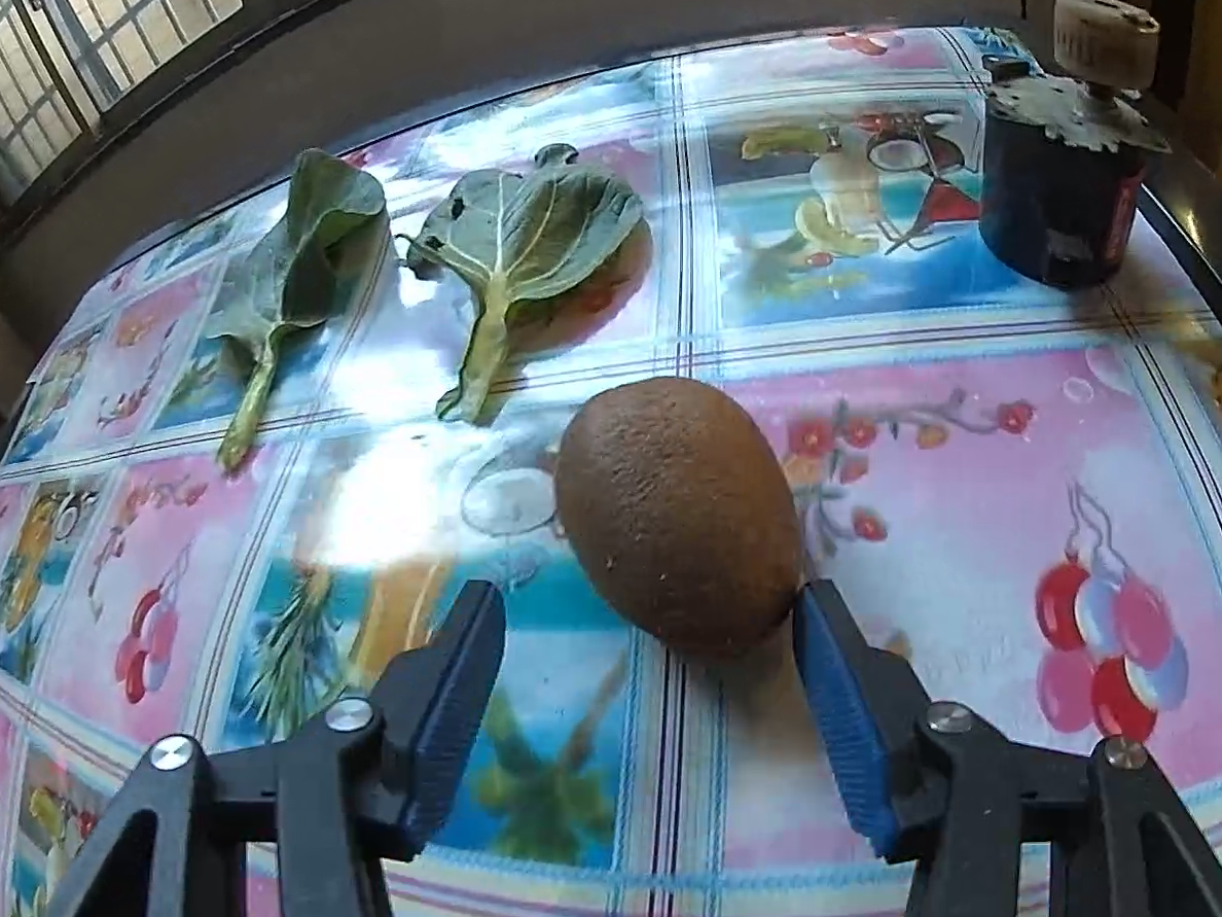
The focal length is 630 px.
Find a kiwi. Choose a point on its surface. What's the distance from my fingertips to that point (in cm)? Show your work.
Where the fingertips would meet: pixel (649, 611), depth ≈ 12.9 cm
Kiwi: pixel (671, 489), depth ≈ 11.1 cm
Forward = object depth - fingertip depth = 11.1 - 12.9 = -1.8 cm
Right of the fingertips ≈ 0.4 cm
Down from the fingertips ≈ -2.7 cm
Straight-line distance = √(forward² + right² + down²) = √((-1.8)² + 0.4² + (-2.7)²) = 3.3 cm
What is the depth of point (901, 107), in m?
0.23
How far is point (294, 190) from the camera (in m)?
0.29
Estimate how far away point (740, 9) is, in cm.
84.5
